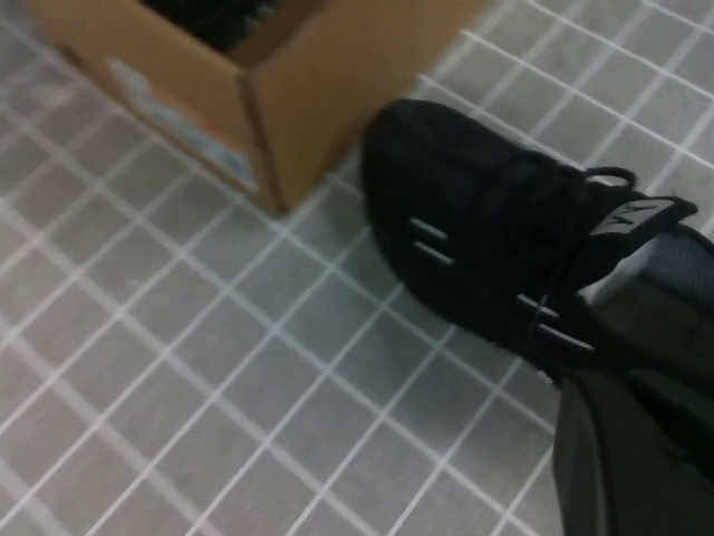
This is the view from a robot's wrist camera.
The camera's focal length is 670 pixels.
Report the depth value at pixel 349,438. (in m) 0.342
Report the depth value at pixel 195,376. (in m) 0.362
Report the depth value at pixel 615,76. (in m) 0.419
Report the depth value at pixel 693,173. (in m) 0.387
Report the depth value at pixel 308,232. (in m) 0.392
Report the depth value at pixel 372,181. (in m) 0.378
